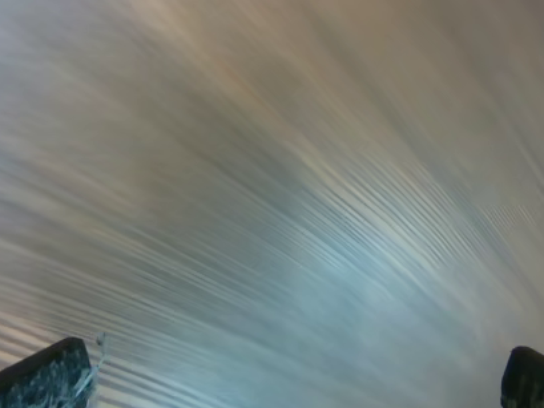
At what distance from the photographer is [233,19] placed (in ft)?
0.552

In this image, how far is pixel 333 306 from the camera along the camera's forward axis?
0.243 metres

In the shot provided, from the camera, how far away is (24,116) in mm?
154

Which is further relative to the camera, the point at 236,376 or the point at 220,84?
the point at 236,376

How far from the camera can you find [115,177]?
0.567ft

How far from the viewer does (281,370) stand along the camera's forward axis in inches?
9.66

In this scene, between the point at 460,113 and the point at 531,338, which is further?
the point at 531,338

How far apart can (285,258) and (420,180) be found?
0.088m

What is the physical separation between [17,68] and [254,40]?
0.084 m

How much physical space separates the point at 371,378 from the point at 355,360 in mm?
25

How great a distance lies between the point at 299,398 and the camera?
0.260m

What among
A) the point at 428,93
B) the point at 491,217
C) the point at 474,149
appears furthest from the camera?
the point at 491,217

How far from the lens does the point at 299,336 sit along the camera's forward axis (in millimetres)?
242

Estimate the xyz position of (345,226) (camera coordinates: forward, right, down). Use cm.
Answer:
(22.5, 3.9, 1.2)

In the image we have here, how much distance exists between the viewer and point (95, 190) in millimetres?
172

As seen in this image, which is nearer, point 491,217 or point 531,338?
point 491,217

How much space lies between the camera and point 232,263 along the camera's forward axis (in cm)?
20.7

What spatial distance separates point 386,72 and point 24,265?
0.175 metres

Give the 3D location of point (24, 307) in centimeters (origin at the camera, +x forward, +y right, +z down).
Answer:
(17.8, -9.8, 4.2)

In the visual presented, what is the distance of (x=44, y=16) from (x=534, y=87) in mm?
248

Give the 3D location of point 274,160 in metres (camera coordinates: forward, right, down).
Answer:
(0.196, 0.002, -0.020)

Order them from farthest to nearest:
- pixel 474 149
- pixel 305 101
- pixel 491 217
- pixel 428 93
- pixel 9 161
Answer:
pixel 491 217, pixel 474 149, pixel 428 93, pixel 305 101, pixel 9 161

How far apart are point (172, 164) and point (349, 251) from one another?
107 mm
